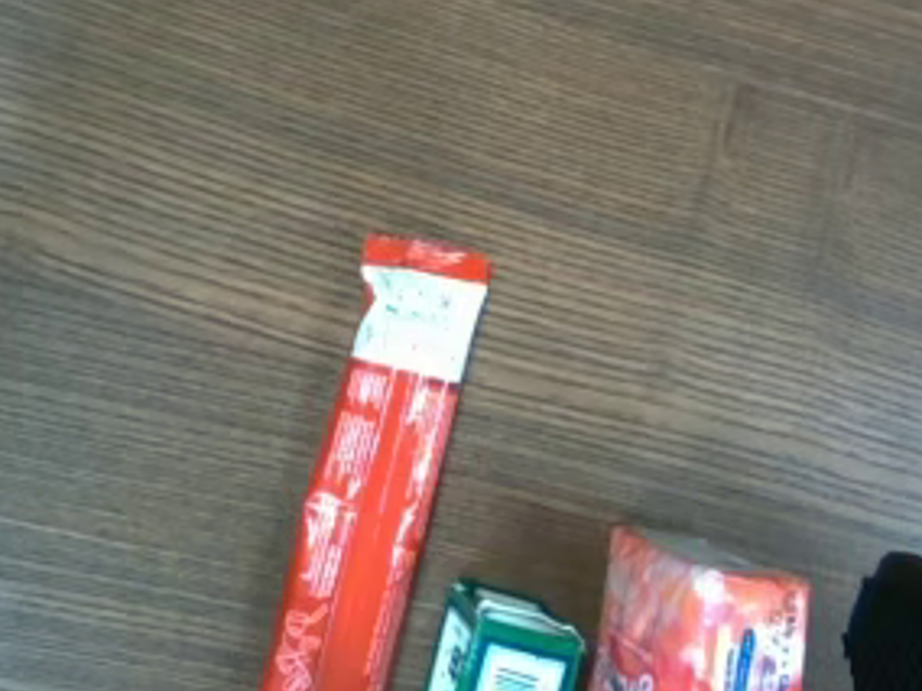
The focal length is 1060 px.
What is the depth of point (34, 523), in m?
0.24
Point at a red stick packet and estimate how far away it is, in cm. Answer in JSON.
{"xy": [423, 277], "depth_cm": 25.3}
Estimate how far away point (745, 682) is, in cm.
21.0
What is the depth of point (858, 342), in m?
0.28
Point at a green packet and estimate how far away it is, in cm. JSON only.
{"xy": [504, 666], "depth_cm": 22.4}
